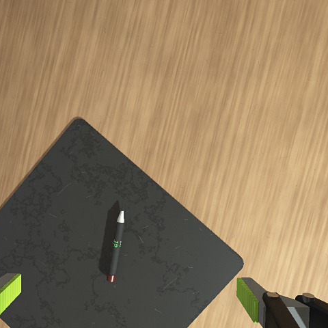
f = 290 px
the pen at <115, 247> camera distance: 366 millimetres.
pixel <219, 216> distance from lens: 372 millimetres.
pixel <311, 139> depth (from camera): 366 millimetres.
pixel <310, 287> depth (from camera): 369 millimetres.
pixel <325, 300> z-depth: 369 millimetres.
